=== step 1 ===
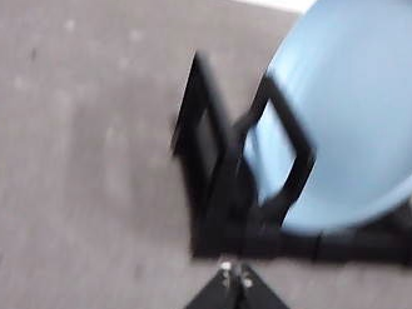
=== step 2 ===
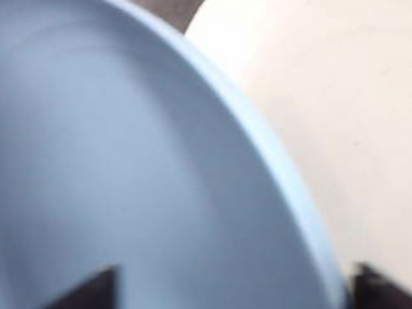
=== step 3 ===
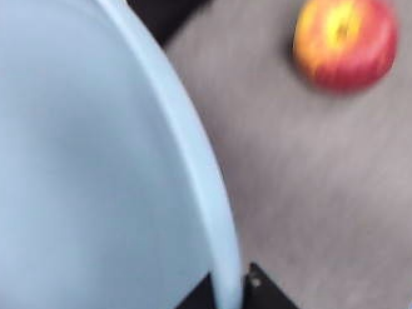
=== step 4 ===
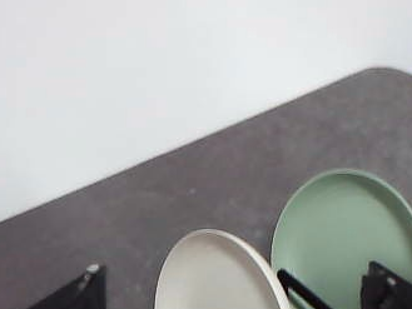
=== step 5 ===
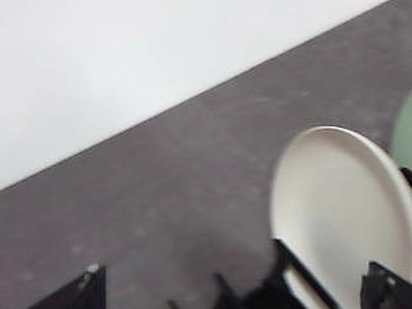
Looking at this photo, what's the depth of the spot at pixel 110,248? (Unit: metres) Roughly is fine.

About 0.72 m.

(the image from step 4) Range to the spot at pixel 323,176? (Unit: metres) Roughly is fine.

About 0.63 m.

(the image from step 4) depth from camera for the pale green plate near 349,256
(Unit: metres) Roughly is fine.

About 0.61 m.

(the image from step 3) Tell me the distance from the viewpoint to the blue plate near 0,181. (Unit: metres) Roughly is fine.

About 0.20 m.

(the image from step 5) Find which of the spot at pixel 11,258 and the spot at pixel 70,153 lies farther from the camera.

The spot at pixel 70,153.

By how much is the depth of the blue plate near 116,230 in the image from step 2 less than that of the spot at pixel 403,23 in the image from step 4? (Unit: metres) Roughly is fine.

1.05 m.

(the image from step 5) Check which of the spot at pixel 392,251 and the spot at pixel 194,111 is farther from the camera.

The spot at pixel 194,111.

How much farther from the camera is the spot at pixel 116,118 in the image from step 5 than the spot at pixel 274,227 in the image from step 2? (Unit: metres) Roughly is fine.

0.77 m.

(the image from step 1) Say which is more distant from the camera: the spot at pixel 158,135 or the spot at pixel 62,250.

The spot at pixel 158,135.

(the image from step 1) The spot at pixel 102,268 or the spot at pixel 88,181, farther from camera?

The spot at pixel 88,181.

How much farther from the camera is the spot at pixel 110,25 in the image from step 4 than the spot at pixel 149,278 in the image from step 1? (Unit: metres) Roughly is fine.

0.55 m.

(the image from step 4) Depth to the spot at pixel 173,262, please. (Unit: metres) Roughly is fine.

About 0.58 m.

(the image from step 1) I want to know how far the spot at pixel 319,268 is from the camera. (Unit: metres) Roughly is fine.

About 0.36 m.

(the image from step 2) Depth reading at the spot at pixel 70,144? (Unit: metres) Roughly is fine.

About 0.18 m.

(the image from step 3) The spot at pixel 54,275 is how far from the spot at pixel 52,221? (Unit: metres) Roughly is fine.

About 0.02 m.

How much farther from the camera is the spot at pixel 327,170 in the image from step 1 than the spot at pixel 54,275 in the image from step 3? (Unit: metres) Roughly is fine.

0.19 m.

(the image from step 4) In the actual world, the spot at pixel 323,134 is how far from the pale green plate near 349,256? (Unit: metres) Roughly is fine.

About 0.44 m.

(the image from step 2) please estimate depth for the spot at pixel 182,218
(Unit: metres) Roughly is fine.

About 0.16 m.

